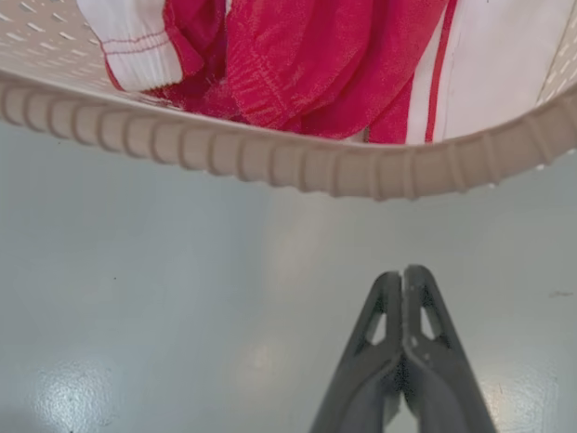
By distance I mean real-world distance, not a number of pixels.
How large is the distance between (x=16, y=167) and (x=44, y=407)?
0.15 meters

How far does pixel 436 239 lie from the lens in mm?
243

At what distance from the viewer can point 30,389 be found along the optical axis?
32.5 cm

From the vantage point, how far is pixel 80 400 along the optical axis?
309 mm

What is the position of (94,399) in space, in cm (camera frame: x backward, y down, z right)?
(-30.5, 11.2, -11.6)

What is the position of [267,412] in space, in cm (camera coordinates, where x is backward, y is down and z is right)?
(-26.6, 11.2, -1.2)

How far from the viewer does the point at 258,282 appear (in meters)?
0.27

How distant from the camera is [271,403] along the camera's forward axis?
265 millimetres

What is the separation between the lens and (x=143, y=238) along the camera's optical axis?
300mm

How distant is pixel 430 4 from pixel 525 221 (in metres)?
0.13

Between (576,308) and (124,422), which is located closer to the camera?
(576,308)

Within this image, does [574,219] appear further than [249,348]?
No

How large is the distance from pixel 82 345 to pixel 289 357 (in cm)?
13.2

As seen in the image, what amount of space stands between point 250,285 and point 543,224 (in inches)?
6.59

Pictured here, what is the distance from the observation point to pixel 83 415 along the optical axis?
0.31 m

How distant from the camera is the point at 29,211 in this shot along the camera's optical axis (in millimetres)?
330

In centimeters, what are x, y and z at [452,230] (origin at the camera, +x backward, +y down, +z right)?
(-24.0, 0.7, 8.9)

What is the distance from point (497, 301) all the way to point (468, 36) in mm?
140

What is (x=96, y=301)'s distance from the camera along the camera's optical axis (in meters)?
0.31

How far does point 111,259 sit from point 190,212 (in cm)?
5.6
